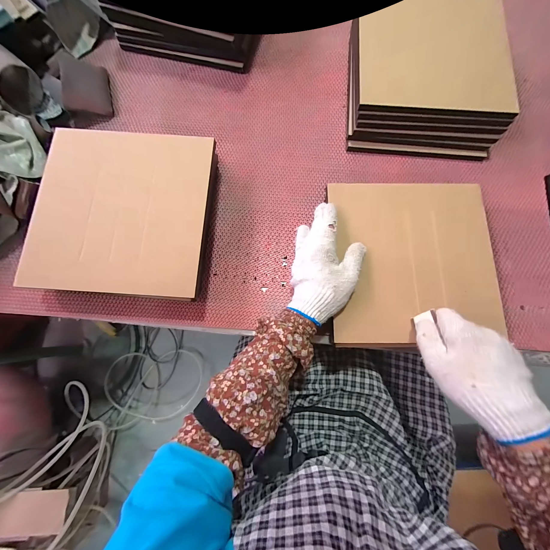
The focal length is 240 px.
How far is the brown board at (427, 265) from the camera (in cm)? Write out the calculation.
Edge pixels: (332, 322), (506, 322)
True span ≈ 25.7 cm
Apparent span = 506 − 332 = 174 px
Distance = focal length × true span / apparent span = 240 × 25.7 / 174 = 35.4 cm
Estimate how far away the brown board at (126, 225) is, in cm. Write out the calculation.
Edge pixels: (31, 215), (206, 214)
True span ≈ 24.8 cm
Apparent span = √((206 − 31)² + (215 − 214)²) = 175 px
Distance = focal length × true span / apparent span = 240 × 24.8 / 175 = 34.0 cm
